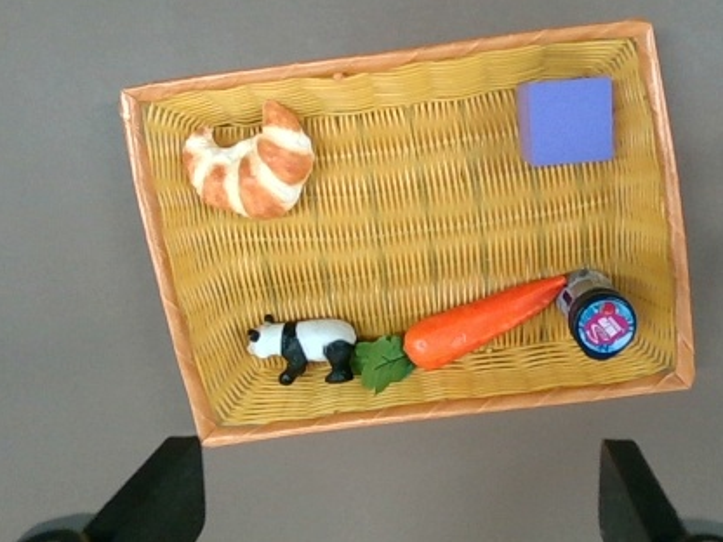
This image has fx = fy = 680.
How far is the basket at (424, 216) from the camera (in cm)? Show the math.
Real size ≈ 39.5 cm
Opposite edges: (156, 271), (677, 200)
Apparent size = √((677 - 156)² + (271 - 200)²) = 526 px
Distance = focal length · real size / apparent size = 680 · 39.5 / 526 = 51.1 cm
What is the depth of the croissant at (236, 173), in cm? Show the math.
Real size ≈ 9.6 cm
Opposite edges: (196, 190), (310, 143)
Apparent size = √((310 - 196)² + (190 - 143)²) = 123 px
Distance = focal length · real size / apparent size = 680 · 9.6 / 123 = 53.1 cm
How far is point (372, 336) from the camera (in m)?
0.58
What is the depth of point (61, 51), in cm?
54.8
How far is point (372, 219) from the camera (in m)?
0.56
